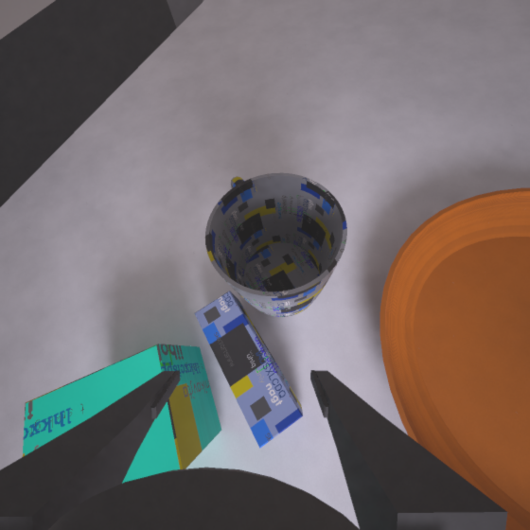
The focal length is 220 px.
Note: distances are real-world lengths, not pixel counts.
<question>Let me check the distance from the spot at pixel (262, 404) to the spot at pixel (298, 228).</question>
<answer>135 millimetres.</answer>
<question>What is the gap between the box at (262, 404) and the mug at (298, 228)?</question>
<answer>6 millimetres.</answer>
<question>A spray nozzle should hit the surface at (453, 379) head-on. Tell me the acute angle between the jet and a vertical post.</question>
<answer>0 degrees.</answer>
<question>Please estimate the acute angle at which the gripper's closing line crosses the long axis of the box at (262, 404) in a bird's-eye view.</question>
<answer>58 degrees.</answer>
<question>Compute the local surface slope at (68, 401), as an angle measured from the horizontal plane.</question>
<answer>0 degrees.</answer>
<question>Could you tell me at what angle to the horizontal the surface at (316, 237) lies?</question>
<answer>87 degrees.</answer>
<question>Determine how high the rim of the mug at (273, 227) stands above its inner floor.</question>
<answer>86 millimetres.</answer>
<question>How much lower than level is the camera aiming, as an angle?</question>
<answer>67 degrees.</answer>
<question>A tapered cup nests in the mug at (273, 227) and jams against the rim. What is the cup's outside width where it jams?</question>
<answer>77 millimetres.</answer>
